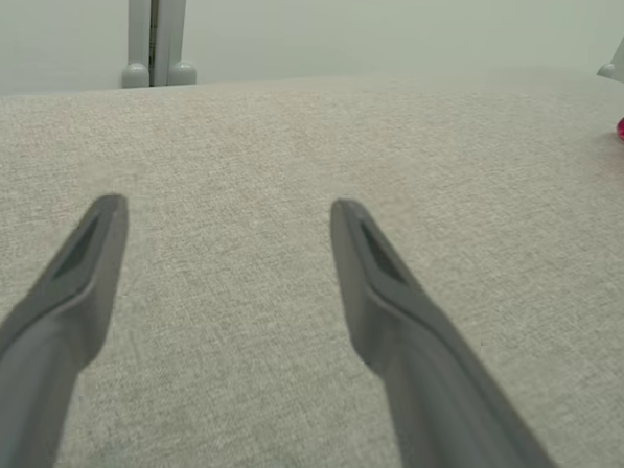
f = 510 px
**Question:** In this picture, how far from the camera is the point at column 405, row 99? (in centimetres)
**Answer:** 39.1 cm

**Question:** Quick one: depth of the point at column 210, row 153? (in centimetres)
**Answer:** 26.0 cm

**Question:** If you measured from the camera, would the point at column 65, row 304 or the point at column 353, row 213 be closer?
**Answer:** the point at column 65, row 304

**Question:** Which one is more in the foreground, the point at column 133, row 266 or the point at column 531, row 462?
**Answer:** the point at column 531, row 462

**Question:** How far off is the point at column 342, row 143 from whoever took this picture? (in centimetres)
**Answer:** 30.1 cm

**Question:** Q: distance between the point at column 353, row 213 and the point at column 65, row 304? (in centimetres)
**Answer:** 5.6 cm

